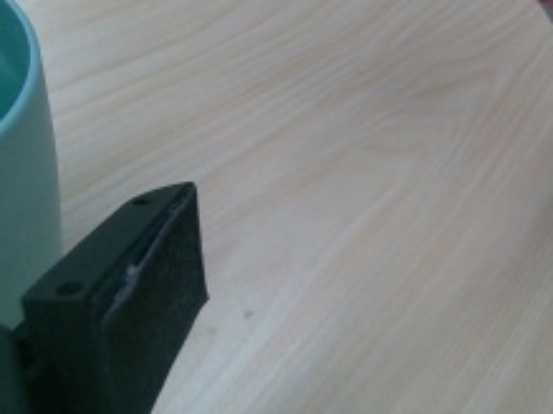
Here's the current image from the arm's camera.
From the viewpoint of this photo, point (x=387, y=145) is 278 mm away.
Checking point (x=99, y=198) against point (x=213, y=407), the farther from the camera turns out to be point (x=99, y=198).
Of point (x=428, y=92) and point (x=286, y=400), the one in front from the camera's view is point (x=286, y=400).
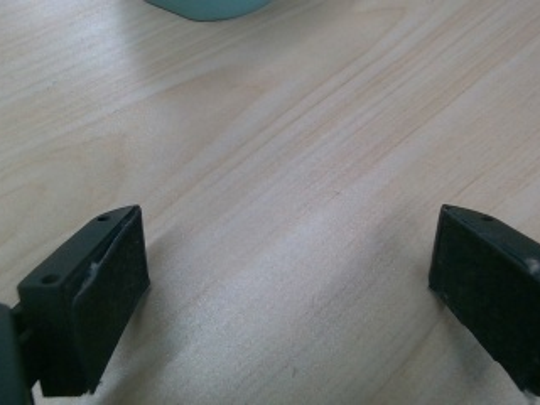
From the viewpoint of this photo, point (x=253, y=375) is 93 mm away.
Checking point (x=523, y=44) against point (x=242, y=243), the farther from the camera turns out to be point (x=523, y=44).
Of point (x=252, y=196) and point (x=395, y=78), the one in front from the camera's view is point (x=252, y=196).
